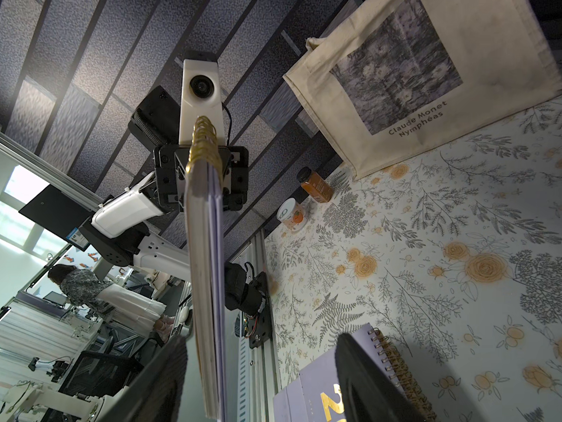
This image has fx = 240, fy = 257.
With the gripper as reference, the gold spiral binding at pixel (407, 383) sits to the right.
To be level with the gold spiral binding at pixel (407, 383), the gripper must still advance 10.0 centimeters.
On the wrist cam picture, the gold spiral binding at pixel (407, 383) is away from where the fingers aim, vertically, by 19.7 centimeters down.
